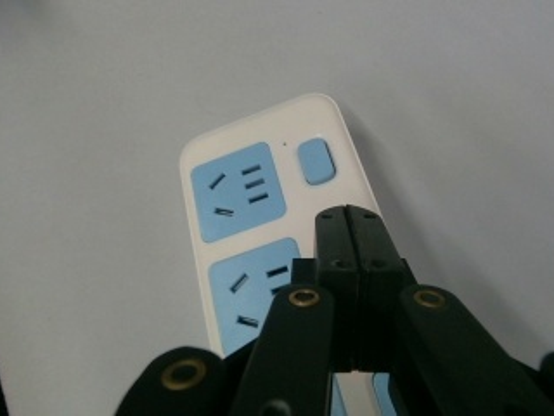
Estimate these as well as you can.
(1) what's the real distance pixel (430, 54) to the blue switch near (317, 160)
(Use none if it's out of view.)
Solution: Pixel (430, 54) and the blue switch near (317, 160) are 8.9 centimetres apart.
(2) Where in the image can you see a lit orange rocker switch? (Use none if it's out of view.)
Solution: none
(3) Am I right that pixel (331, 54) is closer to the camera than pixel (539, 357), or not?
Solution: no
